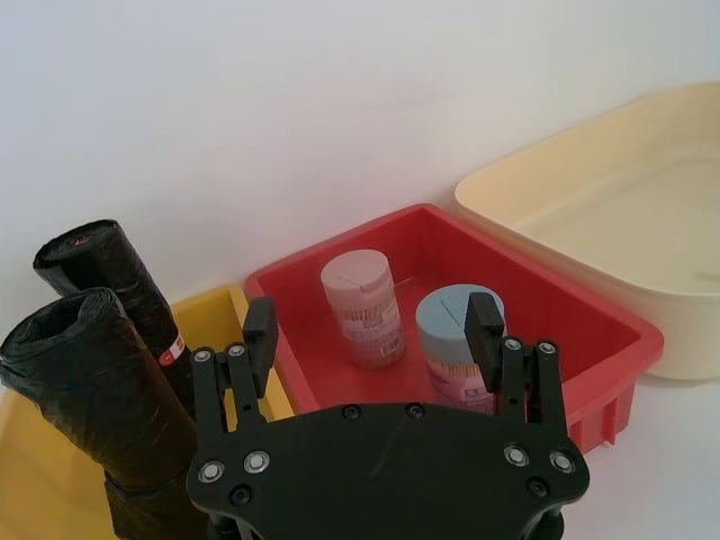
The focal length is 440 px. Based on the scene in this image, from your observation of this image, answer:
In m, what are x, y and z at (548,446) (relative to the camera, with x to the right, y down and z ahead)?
(0.047, 0.043, 0.108)

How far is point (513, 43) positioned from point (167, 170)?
0.328m

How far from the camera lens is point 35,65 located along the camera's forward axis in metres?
0.263

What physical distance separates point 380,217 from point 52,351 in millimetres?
293

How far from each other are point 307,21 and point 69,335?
27.3cm

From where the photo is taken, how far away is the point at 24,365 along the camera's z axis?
0.554ft

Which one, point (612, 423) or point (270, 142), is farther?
point (270, 142)

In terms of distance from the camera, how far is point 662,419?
0.267m

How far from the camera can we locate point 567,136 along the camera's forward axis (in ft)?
1.525

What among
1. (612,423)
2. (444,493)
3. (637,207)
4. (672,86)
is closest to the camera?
(444,493)

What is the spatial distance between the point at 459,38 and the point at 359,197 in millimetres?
164

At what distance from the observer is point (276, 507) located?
0.317ft

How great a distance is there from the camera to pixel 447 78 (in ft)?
1.298

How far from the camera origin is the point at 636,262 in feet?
1.273

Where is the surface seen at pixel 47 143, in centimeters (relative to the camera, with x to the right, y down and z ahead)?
(-19.7, -8.1, 27.8)

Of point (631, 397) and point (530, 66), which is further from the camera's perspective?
point (530, 66)

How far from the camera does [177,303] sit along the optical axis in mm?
351

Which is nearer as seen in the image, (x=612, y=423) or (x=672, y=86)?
(x=612, y=423)

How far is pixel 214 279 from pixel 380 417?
0.903 feet

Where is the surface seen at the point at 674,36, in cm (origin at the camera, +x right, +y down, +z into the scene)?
(35.0, -26.1, 48.7)

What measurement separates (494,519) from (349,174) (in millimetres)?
326

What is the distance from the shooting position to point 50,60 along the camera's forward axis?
10.44 inches

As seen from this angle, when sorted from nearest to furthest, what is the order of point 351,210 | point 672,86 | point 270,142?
point 270,142
point 351,210
point 672,86
